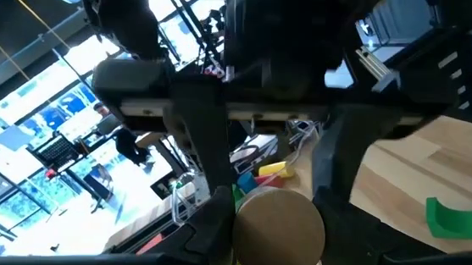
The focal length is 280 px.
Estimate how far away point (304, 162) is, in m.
0.53
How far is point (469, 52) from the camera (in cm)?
57.0
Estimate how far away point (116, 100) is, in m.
0.13
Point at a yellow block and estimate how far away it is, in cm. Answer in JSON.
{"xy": [279, 167], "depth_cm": 52.2}
